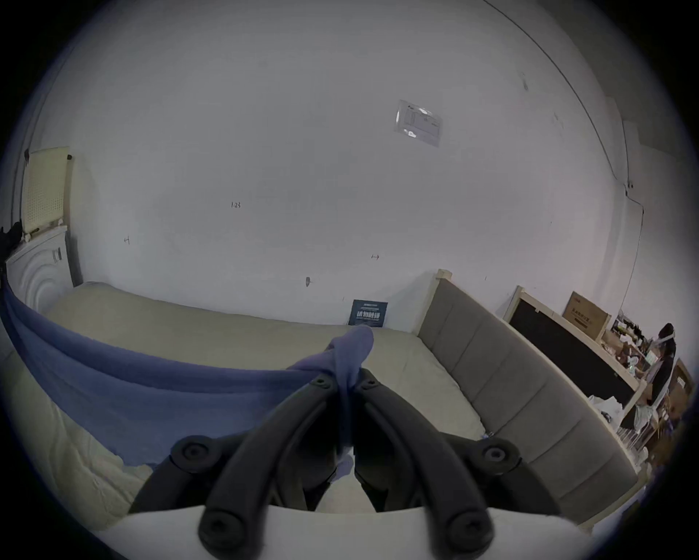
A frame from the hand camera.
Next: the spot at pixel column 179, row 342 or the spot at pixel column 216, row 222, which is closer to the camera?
the spot at pixel column 179, row 342
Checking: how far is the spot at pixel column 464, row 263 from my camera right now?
about 101.4 cm
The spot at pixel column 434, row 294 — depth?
about 93.6 cm
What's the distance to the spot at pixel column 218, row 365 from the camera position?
about 53.7 cm
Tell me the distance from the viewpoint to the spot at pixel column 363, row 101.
about 62.6 cm
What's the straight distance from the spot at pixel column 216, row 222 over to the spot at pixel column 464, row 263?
about 121.5 cm
